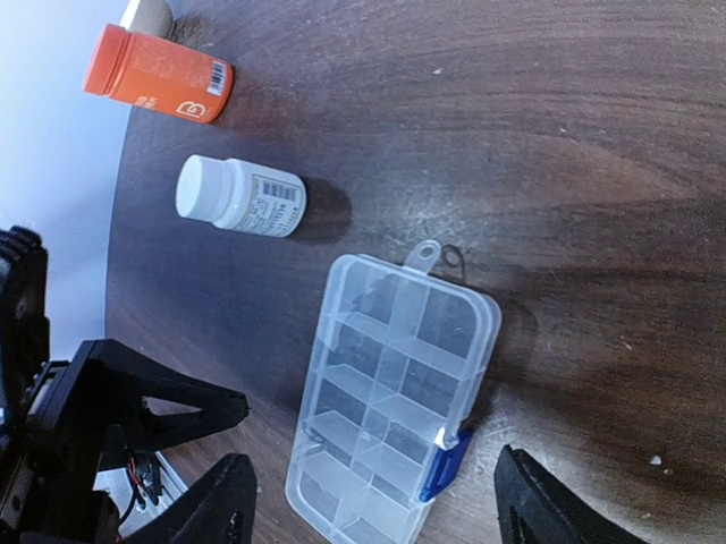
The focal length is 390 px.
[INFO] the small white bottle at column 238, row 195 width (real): 3.2 centimeters
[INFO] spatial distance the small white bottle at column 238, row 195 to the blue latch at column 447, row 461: 13.6 centimeters
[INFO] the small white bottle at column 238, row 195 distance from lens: 16.1 centimeters
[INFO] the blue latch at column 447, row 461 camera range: 12.1 centimeters
